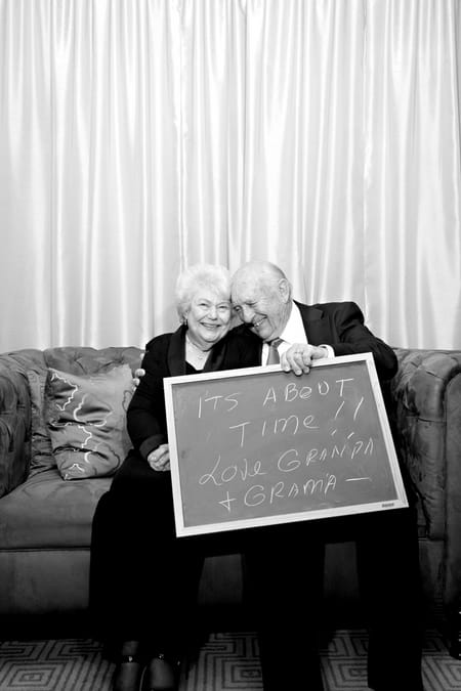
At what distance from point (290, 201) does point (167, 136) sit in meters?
0.55

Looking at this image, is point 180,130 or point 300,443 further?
point 180,130

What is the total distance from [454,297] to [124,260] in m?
1.33

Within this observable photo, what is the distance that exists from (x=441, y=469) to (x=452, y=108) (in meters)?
1.58

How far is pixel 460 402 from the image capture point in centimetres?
165

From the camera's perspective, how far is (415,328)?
2.62m

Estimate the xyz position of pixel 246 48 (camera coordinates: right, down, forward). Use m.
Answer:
(0.06, -1.16, 2.54)

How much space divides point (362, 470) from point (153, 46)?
73.5 inches

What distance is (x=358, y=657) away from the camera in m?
1.67

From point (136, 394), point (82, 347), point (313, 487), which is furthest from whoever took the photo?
point (82, 347)

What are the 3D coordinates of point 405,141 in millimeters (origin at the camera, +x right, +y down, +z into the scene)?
(692, -808, 2572)

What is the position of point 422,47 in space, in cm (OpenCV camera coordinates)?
(76, -118, 257)

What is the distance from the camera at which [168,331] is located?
8.59 ft

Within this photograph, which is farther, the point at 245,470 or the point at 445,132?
the point at 445,132

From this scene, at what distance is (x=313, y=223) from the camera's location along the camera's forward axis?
259cm

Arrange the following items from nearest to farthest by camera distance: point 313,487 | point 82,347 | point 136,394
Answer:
1. point 313,487
2. point 136,394
3. point 82,347

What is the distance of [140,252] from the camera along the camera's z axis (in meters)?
2.59

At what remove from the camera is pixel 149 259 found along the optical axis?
2578 millimetres

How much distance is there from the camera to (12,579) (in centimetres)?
172

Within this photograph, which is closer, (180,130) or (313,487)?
(313,487)

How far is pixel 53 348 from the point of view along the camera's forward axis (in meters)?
2.42

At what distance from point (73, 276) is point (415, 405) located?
4.89ft

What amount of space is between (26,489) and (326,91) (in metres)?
1.84
